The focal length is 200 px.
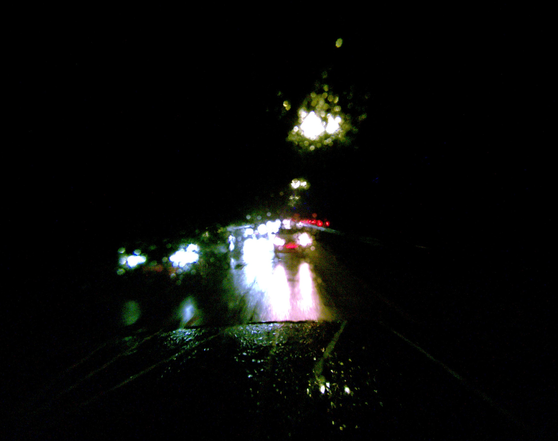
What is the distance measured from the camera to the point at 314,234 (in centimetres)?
1968

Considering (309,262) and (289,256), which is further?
(289,256)

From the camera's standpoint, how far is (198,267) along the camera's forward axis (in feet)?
18.4

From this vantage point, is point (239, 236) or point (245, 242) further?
point (239, 236)

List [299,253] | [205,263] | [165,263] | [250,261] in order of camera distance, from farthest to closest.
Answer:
[299,253] > [250,261] > [205,263] > [165,263]

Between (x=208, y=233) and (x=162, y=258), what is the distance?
85.0 inches

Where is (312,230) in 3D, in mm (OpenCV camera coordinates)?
(3954, 1004, 23702)

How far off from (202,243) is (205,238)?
1.18ft

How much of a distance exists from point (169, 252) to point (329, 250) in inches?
294

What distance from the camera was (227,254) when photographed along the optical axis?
27.4ft

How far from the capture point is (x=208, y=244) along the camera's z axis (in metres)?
6.44

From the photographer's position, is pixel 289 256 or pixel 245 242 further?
pixel 245 242

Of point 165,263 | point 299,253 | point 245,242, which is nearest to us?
point 165,263

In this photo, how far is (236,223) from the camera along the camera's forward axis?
57512mm

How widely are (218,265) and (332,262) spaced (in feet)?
14.6

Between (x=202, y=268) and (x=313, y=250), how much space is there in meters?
6.24

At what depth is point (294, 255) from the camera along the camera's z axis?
885 cm

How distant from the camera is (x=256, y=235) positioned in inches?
772

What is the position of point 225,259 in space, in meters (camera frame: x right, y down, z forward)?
(-2.30, 1.57, 8.31)

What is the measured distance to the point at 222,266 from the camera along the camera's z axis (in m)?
7.80

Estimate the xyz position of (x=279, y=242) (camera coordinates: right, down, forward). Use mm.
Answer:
(-14, 908, 9099)

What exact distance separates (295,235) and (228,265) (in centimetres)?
318

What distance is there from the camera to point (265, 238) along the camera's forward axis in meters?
18.7
